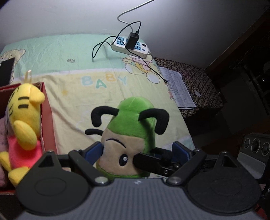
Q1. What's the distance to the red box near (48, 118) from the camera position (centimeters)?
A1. 21.1

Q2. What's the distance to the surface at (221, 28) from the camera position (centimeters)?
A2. 65.5

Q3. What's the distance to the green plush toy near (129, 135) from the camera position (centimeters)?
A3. 13.7

